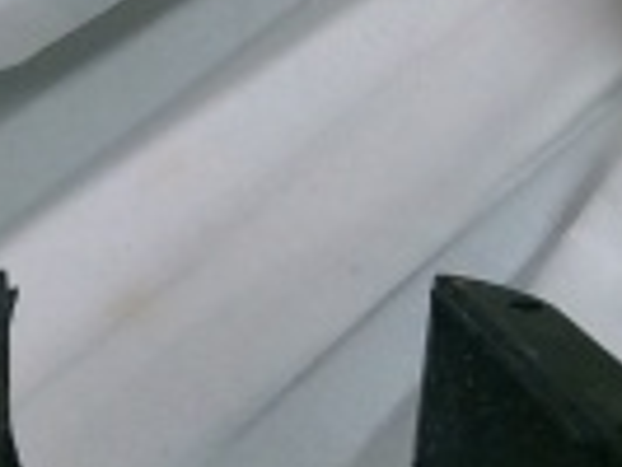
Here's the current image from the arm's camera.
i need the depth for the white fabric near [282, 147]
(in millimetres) 231 mm
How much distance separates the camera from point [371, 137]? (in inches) 9.1 in
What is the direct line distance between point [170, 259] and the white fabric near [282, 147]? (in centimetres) 3.6 cm
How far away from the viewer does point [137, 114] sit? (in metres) 0.235 m
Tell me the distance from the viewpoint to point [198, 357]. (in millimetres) 207 mm
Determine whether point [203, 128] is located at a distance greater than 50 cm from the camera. No
